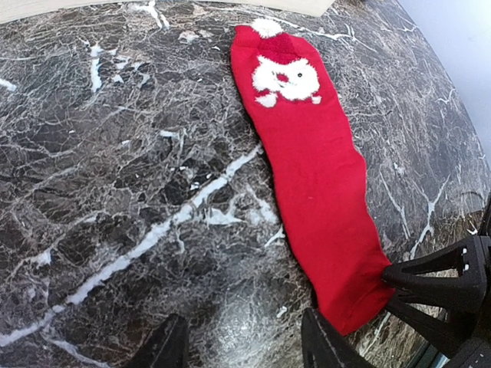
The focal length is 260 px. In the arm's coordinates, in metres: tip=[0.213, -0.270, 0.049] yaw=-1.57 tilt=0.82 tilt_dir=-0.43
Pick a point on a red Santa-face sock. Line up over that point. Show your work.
Red Santa-face sock: pixel (288, 95)
Spot straight below the gripper: (211, 307)
Gap right in the image ≈ 0.053 m
Gap up in the image ≈ 0.138 m
Image right, in the arm's axes = (cos(yaw), sin(yaw)) = (cos(-1.57), sin(-1.57)) = (0.001, -1.000)
Image up, in the arm's axes = (-sin(yaw), cos(yaw)) = (1.000, 0.001)
Move = gap right × image right + gap up × image up = 0.053 × (0.001, -1.000) + 0.138 × (1.000, 0.001) = (0.138, -0.053) m
Goal = tip + move = (0.213, -0.270) + (0.138, -0.053) = (0.351, -0.323) m
Distance to move = √(0.138² + (-0.053)²) = 0.148 m
Lined up already (within 0.02 m)? 0.148 ≥ 0.02, so no
